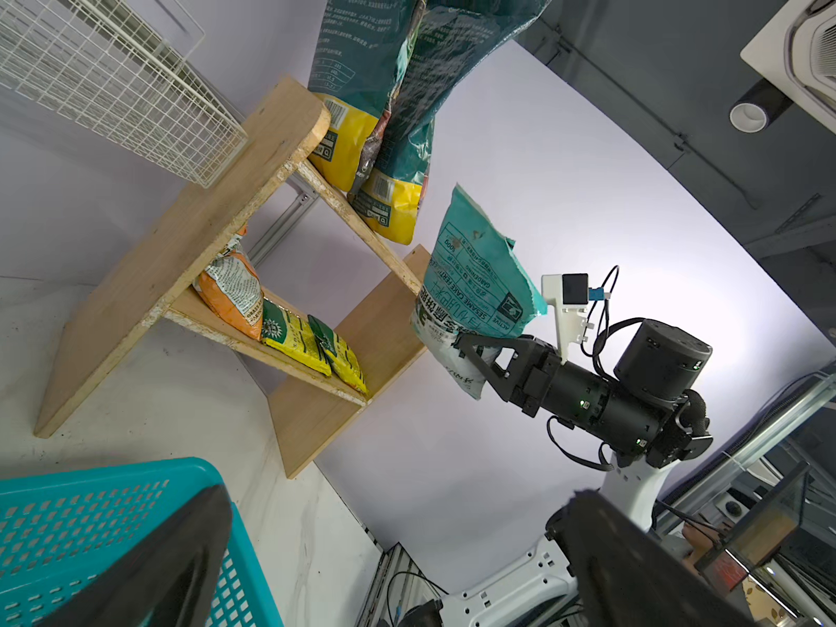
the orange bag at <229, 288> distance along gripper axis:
34.2 cm
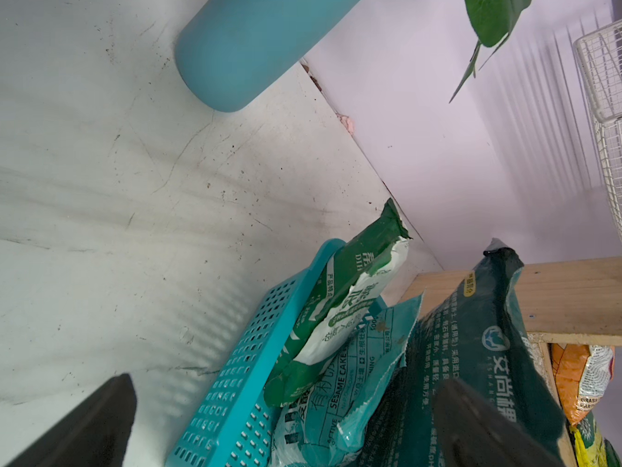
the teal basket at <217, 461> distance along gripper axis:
4.4 cm
